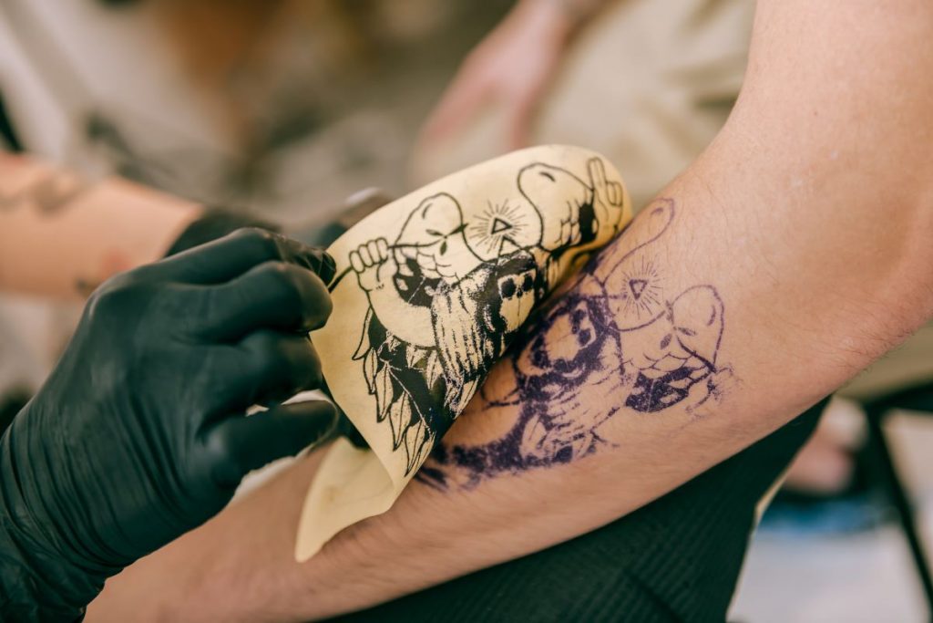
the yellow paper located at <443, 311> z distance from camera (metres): 0.264
